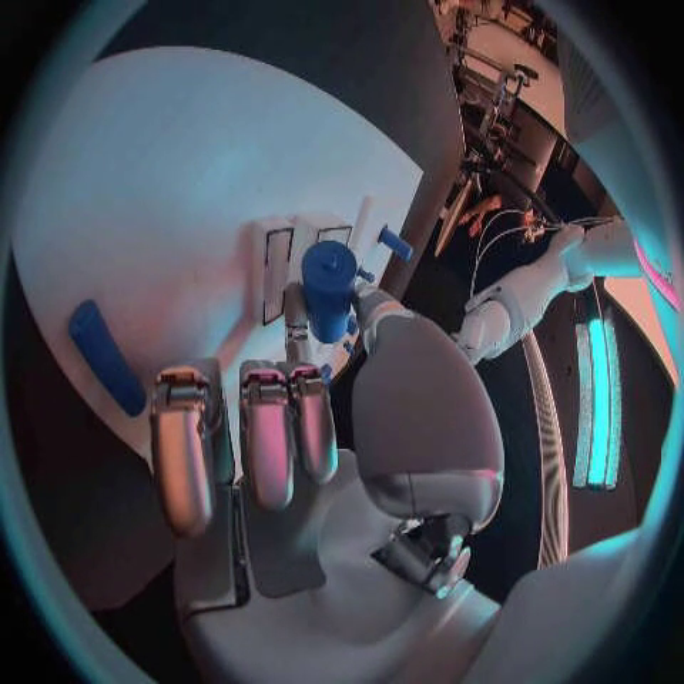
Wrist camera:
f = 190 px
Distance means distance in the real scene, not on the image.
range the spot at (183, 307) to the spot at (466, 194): 72.8 in
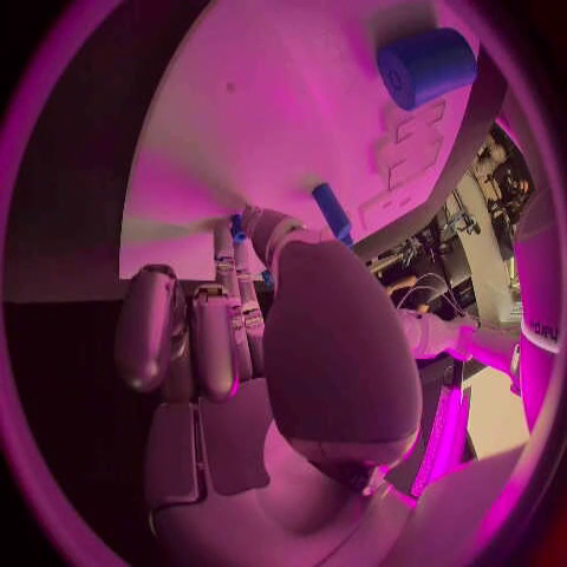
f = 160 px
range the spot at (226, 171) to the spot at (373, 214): 8.9 in
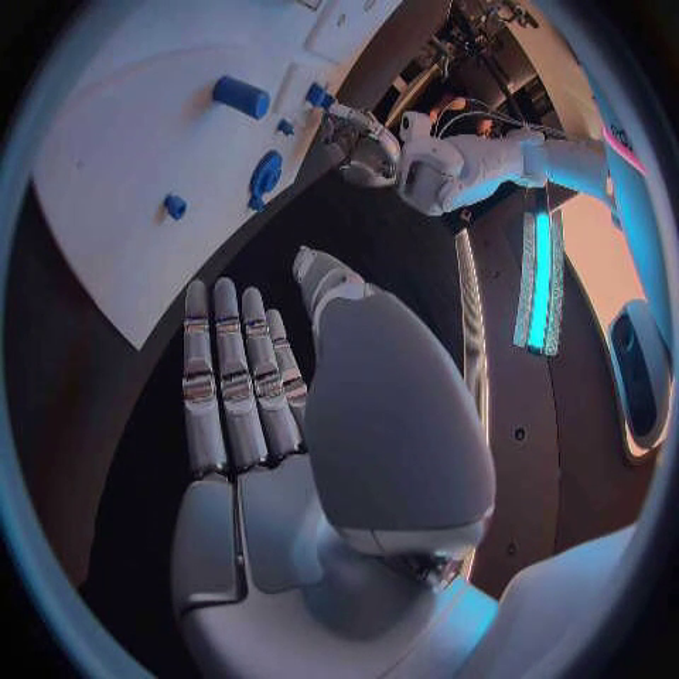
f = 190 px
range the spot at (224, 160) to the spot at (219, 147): 0.8 in
